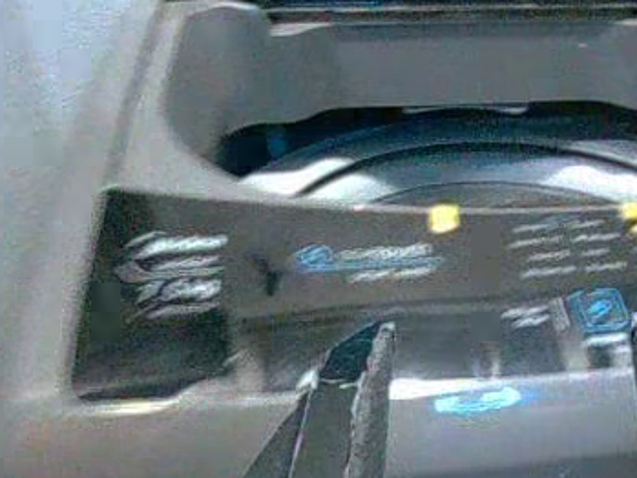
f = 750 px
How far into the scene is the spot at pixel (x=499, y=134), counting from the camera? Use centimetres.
Depth: 66.1 centimetres.

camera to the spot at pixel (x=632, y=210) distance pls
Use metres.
Maybe 0.307 metres.

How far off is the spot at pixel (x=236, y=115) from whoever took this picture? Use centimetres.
I'd estimate 58.3 centimetres.

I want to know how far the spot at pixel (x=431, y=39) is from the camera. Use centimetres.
Estimated at 59.2 centimetres.

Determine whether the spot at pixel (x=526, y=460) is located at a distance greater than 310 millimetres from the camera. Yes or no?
No

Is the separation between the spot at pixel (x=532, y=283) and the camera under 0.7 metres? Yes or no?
Yes

